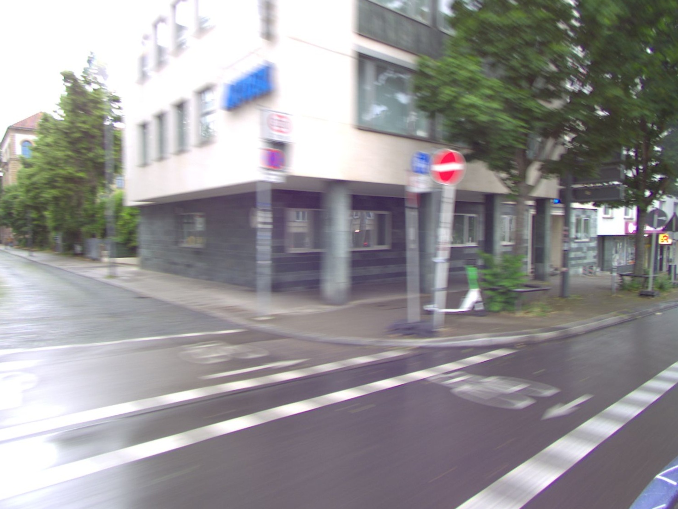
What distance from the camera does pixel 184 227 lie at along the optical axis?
18721mm

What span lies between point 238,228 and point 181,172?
2465mm

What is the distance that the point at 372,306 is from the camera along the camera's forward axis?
10938mm

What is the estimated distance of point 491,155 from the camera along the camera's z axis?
9888 millimetres

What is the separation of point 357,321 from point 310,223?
18.5 ft

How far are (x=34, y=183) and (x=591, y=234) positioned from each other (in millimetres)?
41516

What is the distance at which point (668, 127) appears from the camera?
60.9 feet

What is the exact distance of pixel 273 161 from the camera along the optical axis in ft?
30.5

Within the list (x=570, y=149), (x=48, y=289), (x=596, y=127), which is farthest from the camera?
(x=48, y=289)

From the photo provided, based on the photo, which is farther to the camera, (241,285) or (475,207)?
(475,207)

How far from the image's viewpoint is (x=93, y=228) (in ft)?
106

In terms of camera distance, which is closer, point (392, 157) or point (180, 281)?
point (392, 157)

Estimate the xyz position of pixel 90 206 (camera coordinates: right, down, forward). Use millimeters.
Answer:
(-18692, -3491, 33039)

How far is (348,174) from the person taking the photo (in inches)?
433

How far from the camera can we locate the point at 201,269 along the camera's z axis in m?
17.0

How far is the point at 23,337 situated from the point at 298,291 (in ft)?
24.3

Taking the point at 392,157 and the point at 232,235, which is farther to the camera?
the point at 232,235

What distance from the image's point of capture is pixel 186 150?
13.9 metres

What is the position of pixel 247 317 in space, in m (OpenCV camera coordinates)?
(-1.89, 1.25, 9.29)

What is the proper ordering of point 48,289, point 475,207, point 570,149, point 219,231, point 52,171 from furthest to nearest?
point 52,171, point 475,207, point 219,231, point 48,289, point 570,149

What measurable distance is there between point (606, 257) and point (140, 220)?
2794cm

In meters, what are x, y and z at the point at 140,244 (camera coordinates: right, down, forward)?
(-10.02, -0.48, 22.37)

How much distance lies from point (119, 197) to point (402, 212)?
2085 centimetres
